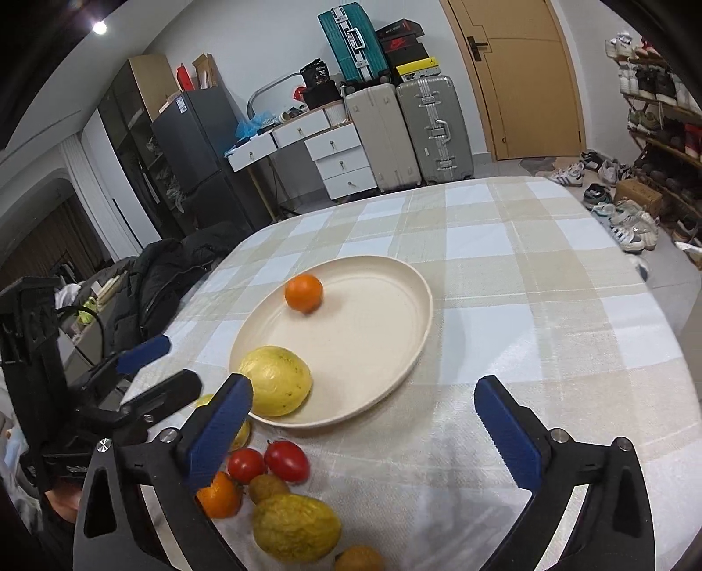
From the camera's view, to catch the small orange located at <304, 293> before it topples sideways into the dark coat, put the support on its right or left side? Return JSON. -> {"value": "left"}
Which side of centre, left or right, is the only one the dark coat is absent from? Return JSON. -> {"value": "right"}
If a depth map placed the dark coat at the distance where the pale yellow fruit located at <277, 380> really is, would the mapped distance for the dark coat be too high or too low? Return JSON. -> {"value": "too low"}
If I tell someone to run a cable straight from the camera to one object, which needs more cable, the dark coat or the pale yellow fruit located at <277, 380>? Return JSON. -> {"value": "the dark coat"}
